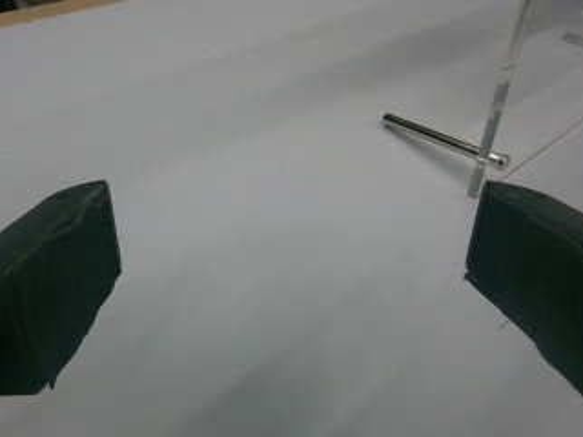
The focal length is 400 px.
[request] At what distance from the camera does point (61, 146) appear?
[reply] 0.201 metres
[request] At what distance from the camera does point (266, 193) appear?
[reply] 0.184 metres
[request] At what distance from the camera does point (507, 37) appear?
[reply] 0.339 metres
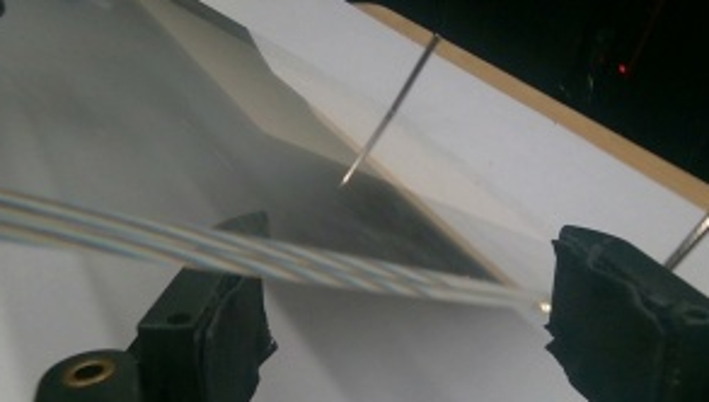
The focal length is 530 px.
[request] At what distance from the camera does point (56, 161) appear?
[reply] 0.285 metres
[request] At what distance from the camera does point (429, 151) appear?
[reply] 0.377 metres
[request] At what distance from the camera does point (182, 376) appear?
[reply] 0.067 metres
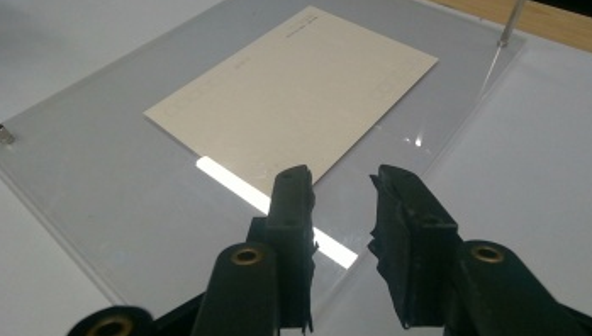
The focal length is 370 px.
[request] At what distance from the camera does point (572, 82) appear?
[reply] 0.272 metres
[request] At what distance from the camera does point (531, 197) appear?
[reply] 0.212 metres
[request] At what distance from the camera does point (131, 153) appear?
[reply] 0.241 metres
